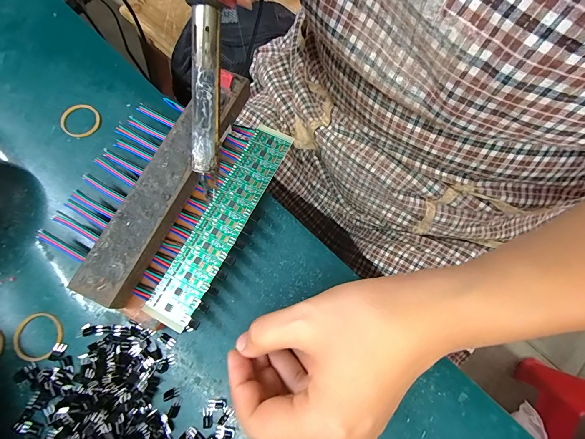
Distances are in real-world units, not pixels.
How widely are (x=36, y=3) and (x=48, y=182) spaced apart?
0.651 ft

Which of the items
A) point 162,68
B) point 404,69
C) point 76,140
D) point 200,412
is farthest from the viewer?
point 162,68

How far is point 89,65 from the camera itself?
0.904ft

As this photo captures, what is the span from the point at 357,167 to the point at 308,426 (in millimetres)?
218

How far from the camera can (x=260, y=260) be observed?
0.757 ft

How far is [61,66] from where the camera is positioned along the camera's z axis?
0.27m

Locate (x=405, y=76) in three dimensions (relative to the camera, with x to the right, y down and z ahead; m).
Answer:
(0.070, -0.088, 0.183)

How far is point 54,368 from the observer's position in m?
0.20

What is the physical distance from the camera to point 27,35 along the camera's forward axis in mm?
284

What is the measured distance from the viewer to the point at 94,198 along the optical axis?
0.801 feet

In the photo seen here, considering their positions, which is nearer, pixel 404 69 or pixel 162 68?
pixel 404 69

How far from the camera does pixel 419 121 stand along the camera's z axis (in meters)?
0.22

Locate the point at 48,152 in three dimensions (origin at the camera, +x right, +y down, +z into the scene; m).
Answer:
(-0.206, -0.057, 0.250)

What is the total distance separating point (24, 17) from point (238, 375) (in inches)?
15.22

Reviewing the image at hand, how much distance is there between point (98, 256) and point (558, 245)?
0.925 ft

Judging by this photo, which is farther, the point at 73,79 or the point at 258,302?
the point at 73,79

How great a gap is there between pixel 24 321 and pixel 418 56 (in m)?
0.32

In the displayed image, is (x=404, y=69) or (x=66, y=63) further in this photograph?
(x=66, y=63)

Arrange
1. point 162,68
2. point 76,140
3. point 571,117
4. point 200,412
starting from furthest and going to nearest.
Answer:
1. point 162,68
2. point 76,140
3. point 200,412
4. point 571,117

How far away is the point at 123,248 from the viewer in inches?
7.64

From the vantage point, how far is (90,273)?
0.619ft

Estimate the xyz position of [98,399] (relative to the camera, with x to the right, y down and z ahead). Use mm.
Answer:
(-126, 118, 193)

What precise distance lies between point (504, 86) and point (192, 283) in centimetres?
21.3
